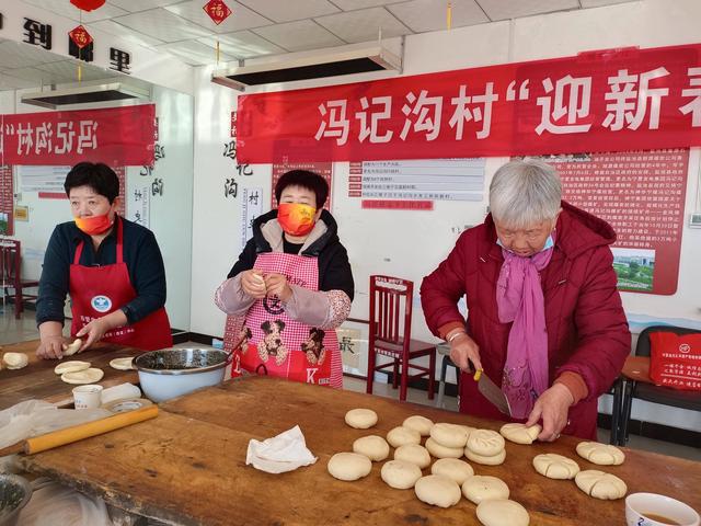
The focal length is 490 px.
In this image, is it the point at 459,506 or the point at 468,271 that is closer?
the point at 459,506

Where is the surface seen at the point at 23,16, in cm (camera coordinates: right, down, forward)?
(-270, -203, 406)

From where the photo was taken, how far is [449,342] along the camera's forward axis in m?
1.67

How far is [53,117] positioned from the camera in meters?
4.48

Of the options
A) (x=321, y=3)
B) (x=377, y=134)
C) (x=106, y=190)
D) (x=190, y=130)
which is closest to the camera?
(x=106, y=190)

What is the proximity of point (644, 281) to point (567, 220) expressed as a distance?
8.53 ft

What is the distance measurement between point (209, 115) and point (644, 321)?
4.93 metres

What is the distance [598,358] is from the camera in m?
1.42

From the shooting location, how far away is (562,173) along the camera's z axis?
154 inches

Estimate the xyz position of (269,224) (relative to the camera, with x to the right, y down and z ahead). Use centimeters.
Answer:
(-35, -17, 212)

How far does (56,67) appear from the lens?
4.41 meters

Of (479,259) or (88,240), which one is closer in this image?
(479,259)

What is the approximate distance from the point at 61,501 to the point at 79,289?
58.2 inches

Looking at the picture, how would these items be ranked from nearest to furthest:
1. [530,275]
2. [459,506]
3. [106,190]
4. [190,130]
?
[459,506] → [530,275] → [106,190] → [190,130]

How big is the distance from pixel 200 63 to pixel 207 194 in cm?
151

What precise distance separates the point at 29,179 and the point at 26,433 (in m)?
3.89

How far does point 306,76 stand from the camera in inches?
175

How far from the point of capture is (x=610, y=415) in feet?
12.8

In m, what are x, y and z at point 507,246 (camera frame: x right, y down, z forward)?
(0.50, -0.05, 1.57)

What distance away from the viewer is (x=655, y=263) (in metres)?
3.65

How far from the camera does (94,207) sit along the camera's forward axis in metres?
2.16

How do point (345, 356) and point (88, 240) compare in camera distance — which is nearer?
point (88, 240)

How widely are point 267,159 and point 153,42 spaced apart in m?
1.61
